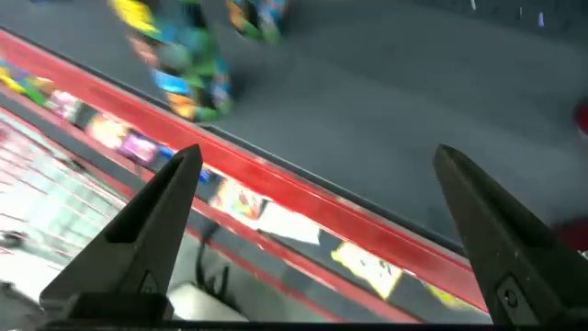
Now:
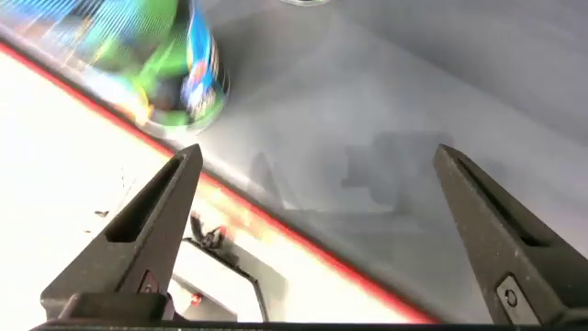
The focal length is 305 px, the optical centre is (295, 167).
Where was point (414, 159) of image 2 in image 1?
[324, 112]
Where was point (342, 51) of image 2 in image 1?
[279, 58]
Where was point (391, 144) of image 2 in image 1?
[309, 105]
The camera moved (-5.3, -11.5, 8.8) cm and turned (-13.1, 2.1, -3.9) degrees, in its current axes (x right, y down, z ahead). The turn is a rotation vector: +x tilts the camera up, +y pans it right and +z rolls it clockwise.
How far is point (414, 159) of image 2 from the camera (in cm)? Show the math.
Same point in image 1: (324, 112)
Lens distortion: small
Corrected for the turn = (324, 112) rotated by (13.1, -2.1, 3.9) degrees = (321, 38)
Disparity in y = 38 - 159 = -121 px
Pixels from centre = 38 - 167 = -129 px
Depth = (focal length × move down - pixels from centre × move ahead) / disparity = (305 × (-11.5) - (-129) × 8.8) / (-121) = (-3507.5 - (-1135.2)) / (-121) = -2372.3 / (-121) = 19.6 cm
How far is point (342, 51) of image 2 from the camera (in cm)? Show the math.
Same point in image 1: (279, 58)
Lens distortion: small
Corrected for the turn = (279, 58) rotated by (13.1, -2.1, 3.9) degrees = (276, -31)
Disparity in y = -31 - 51 = -82 px
Pixels from centre = -31 - 167 = -198 px
Depth = (focal length × move down - pixels from centre × move ahead) / disparity = (305 × (-11.5) - (-198) × 8.8) / (-82) = (-3507.5 - (-1742.4)) / (-82) = -1765.1 / (-82) = 21.5 cm
